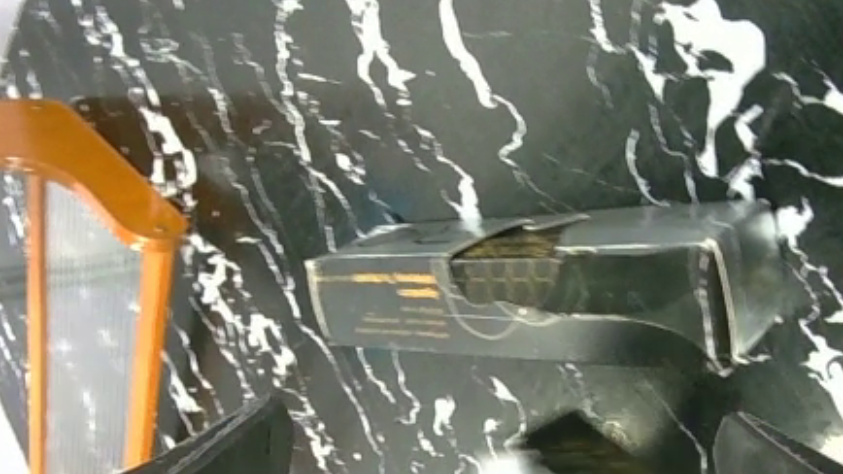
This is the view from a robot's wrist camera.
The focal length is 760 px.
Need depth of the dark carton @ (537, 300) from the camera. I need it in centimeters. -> approx. 25.6 cm
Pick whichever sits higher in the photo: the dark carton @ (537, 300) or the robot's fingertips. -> the dark carton @ (537, 300)
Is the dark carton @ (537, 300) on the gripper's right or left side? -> right
